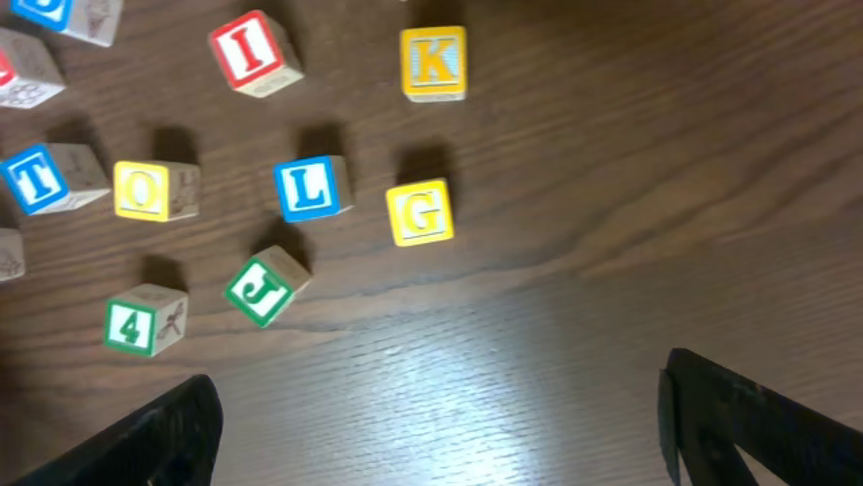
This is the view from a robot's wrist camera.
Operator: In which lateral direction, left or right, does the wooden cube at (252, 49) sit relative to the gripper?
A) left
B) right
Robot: A
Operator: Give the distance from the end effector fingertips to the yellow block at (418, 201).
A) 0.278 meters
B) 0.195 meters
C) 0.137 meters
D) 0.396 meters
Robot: C
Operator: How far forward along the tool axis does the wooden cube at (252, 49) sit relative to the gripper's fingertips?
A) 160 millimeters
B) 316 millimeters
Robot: A
